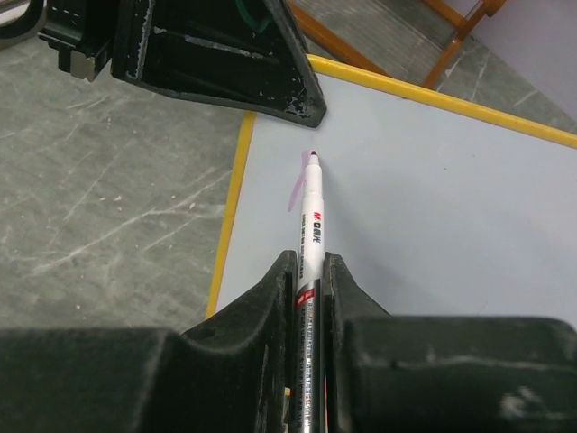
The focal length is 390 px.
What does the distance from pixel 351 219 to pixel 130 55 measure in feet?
0.45

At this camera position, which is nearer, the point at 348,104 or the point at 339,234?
the point at 348,104

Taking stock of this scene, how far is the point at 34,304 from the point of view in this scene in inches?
13.79

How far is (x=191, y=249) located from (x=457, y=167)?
0.872 ft

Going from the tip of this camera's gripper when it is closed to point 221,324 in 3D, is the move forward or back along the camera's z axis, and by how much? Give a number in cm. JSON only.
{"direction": "back", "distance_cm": 6.3}

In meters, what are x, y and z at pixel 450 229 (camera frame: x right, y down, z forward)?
(0.099, 0.008, 0.230)

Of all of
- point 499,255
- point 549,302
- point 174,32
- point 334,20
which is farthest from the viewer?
point 334,20

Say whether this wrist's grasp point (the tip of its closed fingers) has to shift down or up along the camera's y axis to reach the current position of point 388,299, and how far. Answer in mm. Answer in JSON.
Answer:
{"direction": "down", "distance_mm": 40}

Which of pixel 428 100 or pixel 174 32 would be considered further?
pixel 428 100

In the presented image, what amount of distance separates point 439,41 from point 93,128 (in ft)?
1.49

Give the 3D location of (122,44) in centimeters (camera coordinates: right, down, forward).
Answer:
(-5.8, -6.0, 14.2)

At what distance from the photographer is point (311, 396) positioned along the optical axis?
108mm

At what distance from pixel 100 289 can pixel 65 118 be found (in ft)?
0.56

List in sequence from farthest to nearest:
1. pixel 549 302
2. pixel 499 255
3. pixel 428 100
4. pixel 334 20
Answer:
pixel 334 20 > pixel 549 302 > pixel 499 255 > pixel 428 100

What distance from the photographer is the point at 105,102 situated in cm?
41.4

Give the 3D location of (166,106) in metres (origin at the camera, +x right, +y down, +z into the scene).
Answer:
(-0.127, -0.115, 0.425)

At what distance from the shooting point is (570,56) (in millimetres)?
495

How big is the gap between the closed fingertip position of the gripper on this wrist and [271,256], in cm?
9.9

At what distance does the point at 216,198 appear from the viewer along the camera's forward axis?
1.333ft

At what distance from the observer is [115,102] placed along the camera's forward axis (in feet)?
1.36

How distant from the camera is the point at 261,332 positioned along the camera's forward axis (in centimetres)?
8.0

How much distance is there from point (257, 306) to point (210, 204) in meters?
0.32

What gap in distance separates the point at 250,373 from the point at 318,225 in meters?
0.09

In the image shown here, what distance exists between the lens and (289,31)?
6.02 inches

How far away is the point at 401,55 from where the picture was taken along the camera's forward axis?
1.678 feet

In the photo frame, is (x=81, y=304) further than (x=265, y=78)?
Yes

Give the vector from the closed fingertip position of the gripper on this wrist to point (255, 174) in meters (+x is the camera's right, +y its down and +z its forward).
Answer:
(-0.027, -0.040, 0.062)
